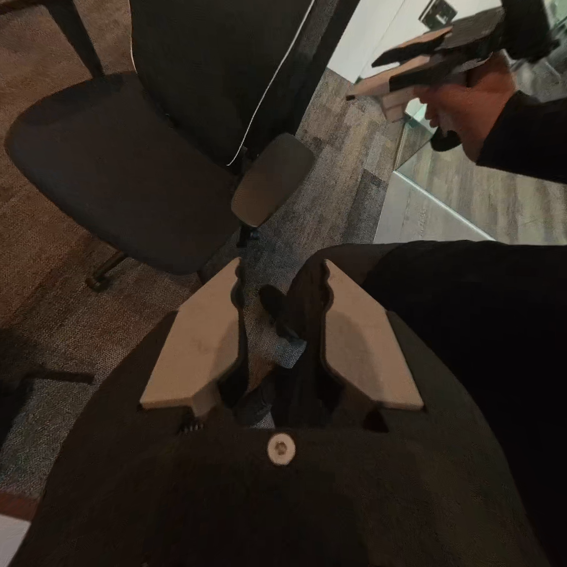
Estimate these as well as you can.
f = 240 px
The distance between the lens and the spot at pixel 313,446 is 5.0 centimetres.
The z-distance from the camera to the spot at pixel 251,129 is 57.3 centimetres.
The spot at pixel 398,1 has a depth from the camera of 134.4 centimetres.
Of the spot at pixel 290,53 and the spot at pixel 528,85, the shallower in depth is the spot at pixel 290,53.
The estimated distance from the spot at pixel 528,85 to the spot at pixel 398,1 is 298.9 centimetres.
The range from the camera to the spot at pixel 418,11 is 135.7 centimetres.
The z-distance from the camera to the spot at pixel 41,60 is 103.6 centimetres.
